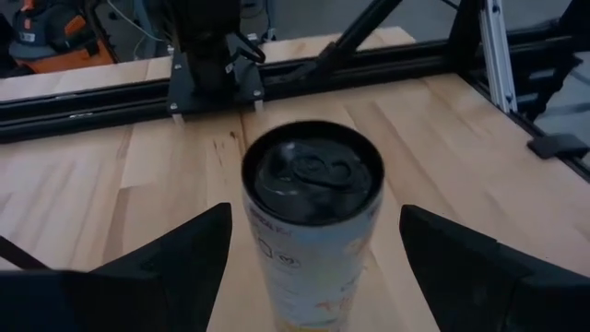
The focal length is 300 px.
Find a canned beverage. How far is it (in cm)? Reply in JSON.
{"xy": [312, 165], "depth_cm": 11.5}
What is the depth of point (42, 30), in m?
1.52
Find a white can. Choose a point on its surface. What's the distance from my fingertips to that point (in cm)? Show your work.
Where the fingertips would meet: at (324, 221), depth ≈ 11.0 cm
White can: at (312, 253), depth ≈ 10.9 cm
Ahead = object depth - fingertip depth = 10.9 - 11.0 = -0.1 cm
Right of the fingertips ≈ -0.5 cm
Down from the fingertips ≈ 1.2 cm
Distance = sqrt(ahead^2 + right^2 + down^2) = sqrt((-0.1)^2 + (-0.5)^2 + 1.2^2) = 1.3 cm
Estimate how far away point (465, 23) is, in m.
0.41
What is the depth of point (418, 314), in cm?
22.0
